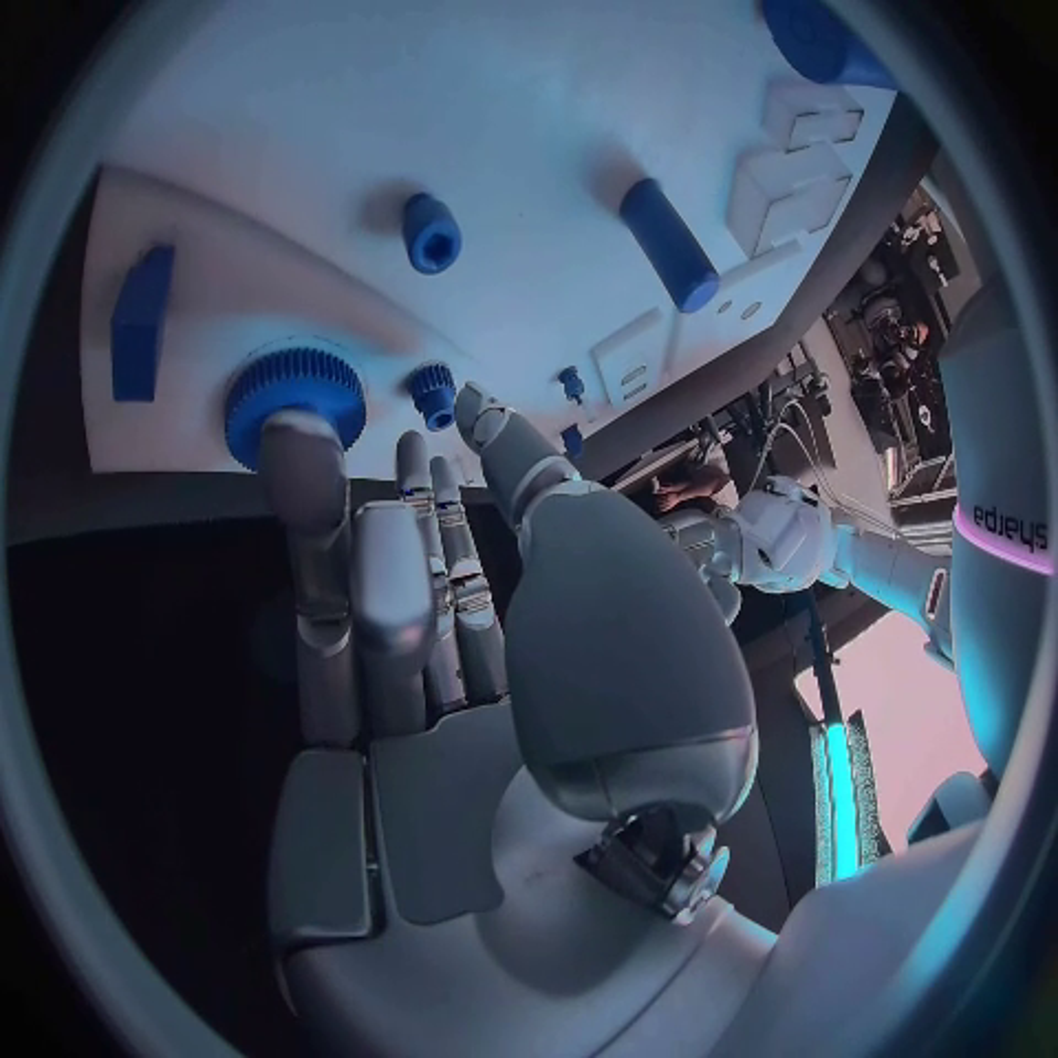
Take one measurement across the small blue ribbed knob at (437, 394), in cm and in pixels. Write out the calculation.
True size ≈ 2.1 cm
Edges: (415, 407), (456, 385)
Size in the image = √((456 − 415)² + (407 − 385)²) = 47 px
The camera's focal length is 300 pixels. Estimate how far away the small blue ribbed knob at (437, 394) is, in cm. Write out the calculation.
Distance from the camera = focal length × true size ÷ size in the image = 300 × 2.1 ÷ 47 = 13.4 cm
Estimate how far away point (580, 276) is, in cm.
10.6
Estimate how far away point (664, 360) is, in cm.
22.0
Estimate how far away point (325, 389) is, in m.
0.093
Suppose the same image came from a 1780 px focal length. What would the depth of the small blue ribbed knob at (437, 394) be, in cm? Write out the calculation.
Distance from the camera = focal length × true size ÷ size in the image = 1780 × 2.1 ÷ 47 = 79.5 cm
